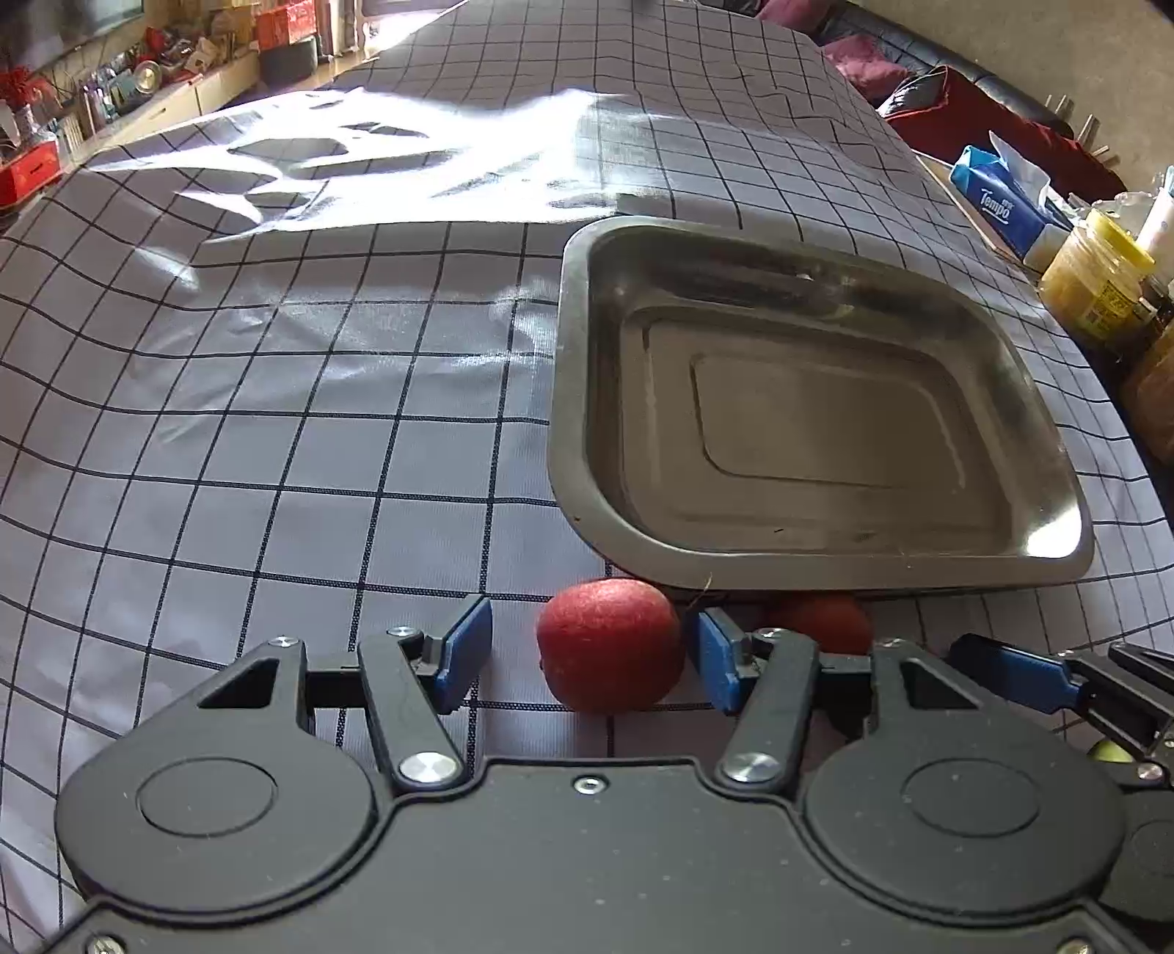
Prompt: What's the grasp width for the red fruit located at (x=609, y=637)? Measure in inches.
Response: The estimated width of the red fruit located at (x=609, y=637) is 1.4 in.

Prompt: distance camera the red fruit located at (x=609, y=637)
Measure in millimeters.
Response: The red fruit located at (x=609, y=637) appears at a camera distance of 134 mm.

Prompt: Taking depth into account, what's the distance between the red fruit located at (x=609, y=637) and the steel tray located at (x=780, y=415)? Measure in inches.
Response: The 3D distance between the red fruit located at (x=609, y=637) and the steel tray located at (x=780, y=415) comes to 5.4 in.

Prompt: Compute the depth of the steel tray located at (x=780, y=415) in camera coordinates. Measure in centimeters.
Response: The steel tray located at (x=780, y=415) appears at a camera distance of 22.6 cm.

